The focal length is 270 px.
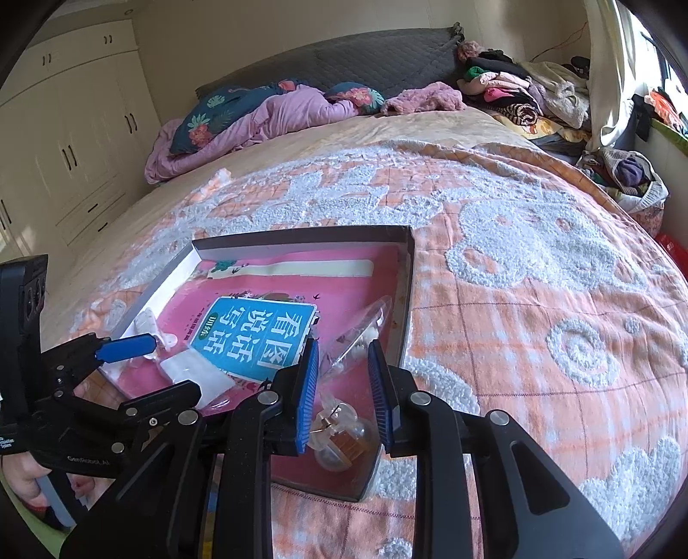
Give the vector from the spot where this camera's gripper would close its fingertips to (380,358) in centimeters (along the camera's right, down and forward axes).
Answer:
(1.4, -0.7, -3.1)

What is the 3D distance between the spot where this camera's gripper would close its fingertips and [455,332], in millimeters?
100

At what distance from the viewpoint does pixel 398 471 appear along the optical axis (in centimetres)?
12.2

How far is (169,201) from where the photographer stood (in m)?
0.806

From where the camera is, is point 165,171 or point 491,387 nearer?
point 491,387

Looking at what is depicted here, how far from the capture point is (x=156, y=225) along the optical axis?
0.563 meters

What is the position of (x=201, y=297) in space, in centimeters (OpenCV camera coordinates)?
(-16.7, 1.7, 28.4)

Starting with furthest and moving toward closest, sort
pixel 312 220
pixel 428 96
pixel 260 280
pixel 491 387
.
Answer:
pixel 428 96, pixel 312 220, pixel 260 280, pixel 491 387

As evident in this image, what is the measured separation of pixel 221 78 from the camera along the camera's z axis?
156.0cm

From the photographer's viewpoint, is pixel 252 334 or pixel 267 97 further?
pixel 267 97

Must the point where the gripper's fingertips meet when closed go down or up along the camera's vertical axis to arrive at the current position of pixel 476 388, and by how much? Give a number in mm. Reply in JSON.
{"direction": "down", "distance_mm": 32}

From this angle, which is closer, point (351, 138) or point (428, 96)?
point (351, 138)

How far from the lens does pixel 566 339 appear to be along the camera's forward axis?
0.146 m

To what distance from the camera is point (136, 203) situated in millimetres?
1120

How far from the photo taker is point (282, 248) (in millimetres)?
300

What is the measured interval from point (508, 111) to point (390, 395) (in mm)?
1510

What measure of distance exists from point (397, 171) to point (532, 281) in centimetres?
34.4

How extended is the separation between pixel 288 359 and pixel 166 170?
1614 mm

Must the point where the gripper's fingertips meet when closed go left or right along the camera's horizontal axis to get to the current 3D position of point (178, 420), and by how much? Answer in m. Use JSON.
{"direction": "left", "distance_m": 0.049}

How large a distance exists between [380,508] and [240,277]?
27.1cm

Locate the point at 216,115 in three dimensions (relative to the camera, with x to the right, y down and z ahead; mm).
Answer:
(-687, -913, 1111)

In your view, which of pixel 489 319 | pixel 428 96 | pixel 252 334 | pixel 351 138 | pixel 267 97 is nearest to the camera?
pixel 489 319

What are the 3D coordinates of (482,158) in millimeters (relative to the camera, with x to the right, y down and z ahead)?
(272, -240, 420)

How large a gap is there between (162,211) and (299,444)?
93.2 centimetres

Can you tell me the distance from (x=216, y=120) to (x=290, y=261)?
1.343 metres

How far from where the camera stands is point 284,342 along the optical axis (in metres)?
0.211

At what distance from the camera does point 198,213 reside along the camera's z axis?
1.709ft
